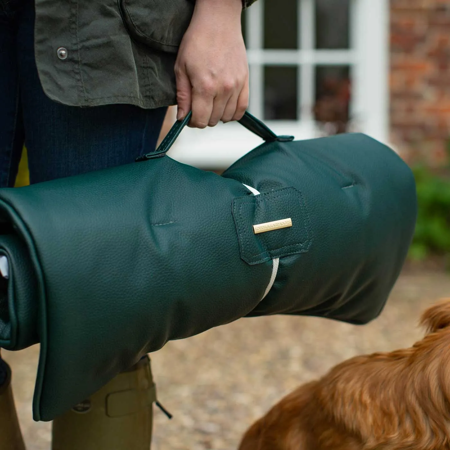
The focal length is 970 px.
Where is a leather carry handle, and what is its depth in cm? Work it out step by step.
Position in the image: (245, 122)
Edge pixels: (136, 158), (292, 137)
Span in pixels = sqrt((292 - 136)^2 + (158 - 137)^2) = 157 px
Physical span: about 19.4 cm
Distance = focal length * physical span / span in pixels = 970 * 19.4 / 157 = 119.9 cm
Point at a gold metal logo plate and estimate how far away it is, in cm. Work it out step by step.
Position in the image: (272, 226)
Edge pixels: (253, 230), (291, 221)
Span in pixels = sqrt((291 - 253)^2 + (230 - 221)^2) = 39 px
Physical span: about 4.3 cm
Distance = focal length * physical span / span in pixels = 970 * 4.3 / 39 = 106.9 cm
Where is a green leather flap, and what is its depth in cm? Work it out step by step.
Position in the image: (269, 214)
Edge pixels: (238, 234), (307, 215)
Span in pixels = sqrt((307 - 238)^2 + (234 - 215)^2) = 72 px
Physical span: about 8.0 cm
Distance = focal length * physical span / span in pixels = 970 * 8.0 / 72 = 107.8 cm
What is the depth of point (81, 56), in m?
1.045
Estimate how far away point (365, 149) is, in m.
1.234
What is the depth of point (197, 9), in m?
1.102
